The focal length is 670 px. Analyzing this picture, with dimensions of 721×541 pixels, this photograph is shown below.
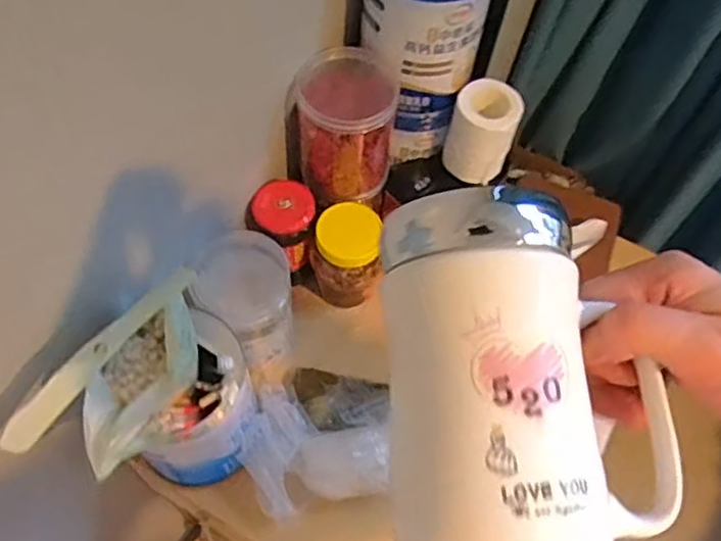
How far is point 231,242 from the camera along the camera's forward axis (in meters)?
0.67

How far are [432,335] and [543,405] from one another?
4.3 cm

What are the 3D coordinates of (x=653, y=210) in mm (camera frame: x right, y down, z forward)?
(466, -95, 1068)

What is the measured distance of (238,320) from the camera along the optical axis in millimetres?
672

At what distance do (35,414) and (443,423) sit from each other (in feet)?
1.13

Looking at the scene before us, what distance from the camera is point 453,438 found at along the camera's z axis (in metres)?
0.22

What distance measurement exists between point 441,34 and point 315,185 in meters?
0.21

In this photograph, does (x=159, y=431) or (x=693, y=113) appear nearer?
(x=159, y=431)

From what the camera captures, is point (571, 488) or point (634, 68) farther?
point (634, 68)

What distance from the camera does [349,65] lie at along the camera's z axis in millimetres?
680

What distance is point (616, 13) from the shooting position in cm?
85.0

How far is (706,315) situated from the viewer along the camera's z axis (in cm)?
24.0

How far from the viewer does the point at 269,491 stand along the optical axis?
65.3 centimetres

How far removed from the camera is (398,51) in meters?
0.64

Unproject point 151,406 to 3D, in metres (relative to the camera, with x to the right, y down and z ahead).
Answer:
(-0.155, 0.101, 0.498)

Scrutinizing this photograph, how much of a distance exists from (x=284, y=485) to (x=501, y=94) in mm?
453

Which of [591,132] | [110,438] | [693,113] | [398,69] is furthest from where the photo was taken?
[591,132]

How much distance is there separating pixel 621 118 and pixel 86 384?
0.87 m

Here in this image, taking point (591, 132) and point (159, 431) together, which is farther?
point (591, 132)

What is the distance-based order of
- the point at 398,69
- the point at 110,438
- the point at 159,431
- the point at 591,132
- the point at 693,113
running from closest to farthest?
1. the point at 110,438
2. the point at 159,431
3. the point at 398,69
4. the point at 693,113
5. the point at 591,132

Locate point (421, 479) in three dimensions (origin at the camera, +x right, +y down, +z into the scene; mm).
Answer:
(21, 71, 227)

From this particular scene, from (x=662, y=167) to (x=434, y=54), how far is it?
0.54 metres

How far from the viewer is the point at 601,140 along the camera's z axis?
1.08m
